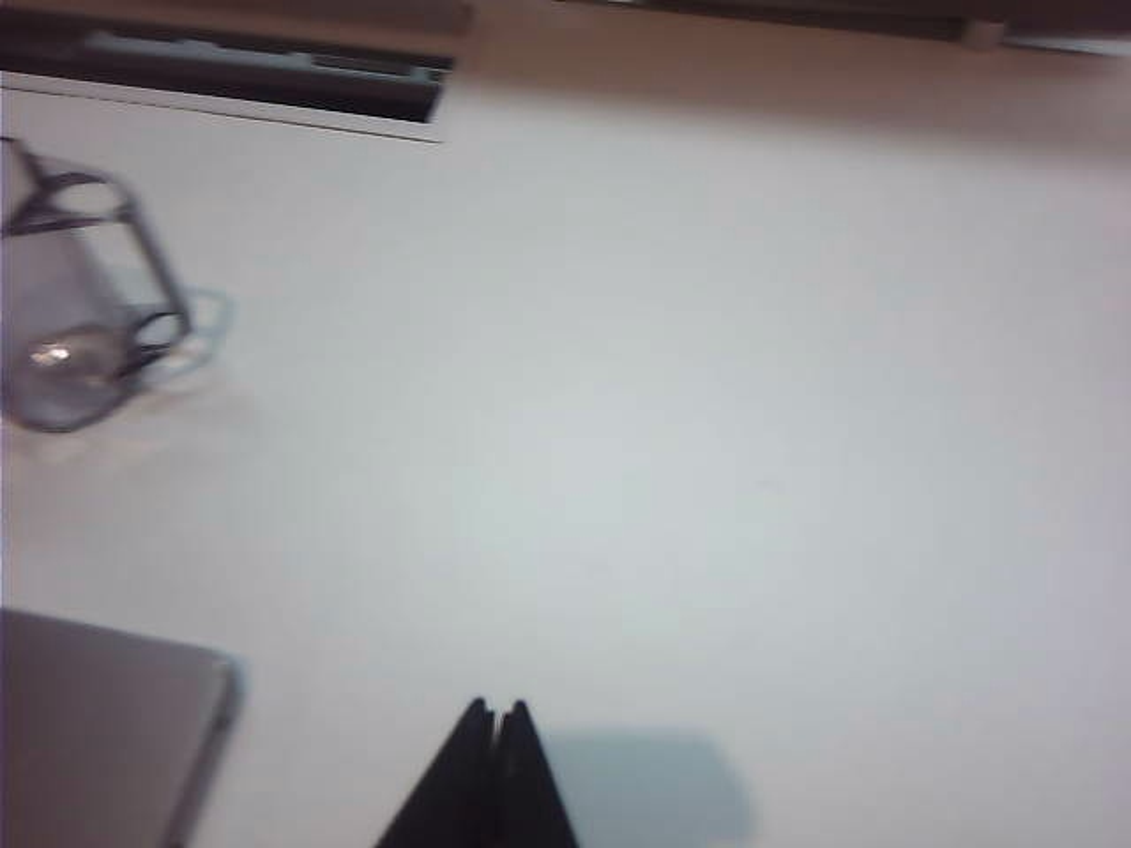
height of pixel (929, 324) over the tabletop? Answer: approximately 0.0cm
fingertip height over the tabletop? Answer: approximately 19.5cm
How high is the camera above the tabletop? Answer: approximately 29.6cm
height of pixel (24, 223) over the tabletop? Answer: approximately 9.7cm
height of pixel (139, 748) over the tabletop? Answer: approximately 1.9cm
